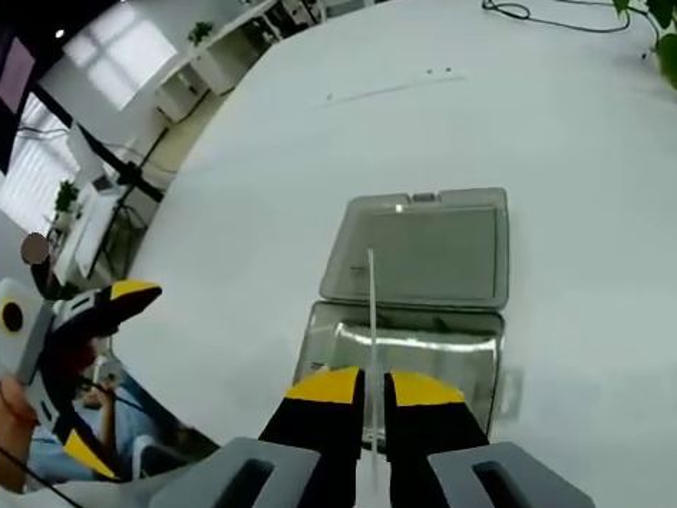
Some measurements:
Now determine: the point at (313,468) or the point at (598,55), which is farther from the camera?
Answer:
point at (598,55)
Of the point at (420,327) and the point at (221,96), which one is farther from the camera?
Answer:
point at (221,96)
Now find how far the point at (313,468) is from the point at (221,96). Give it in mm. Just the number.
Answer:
4411
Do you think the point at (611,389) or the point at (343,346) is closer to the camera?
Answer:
point at (611,389)
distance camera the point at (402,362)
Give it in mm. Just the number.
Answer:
252
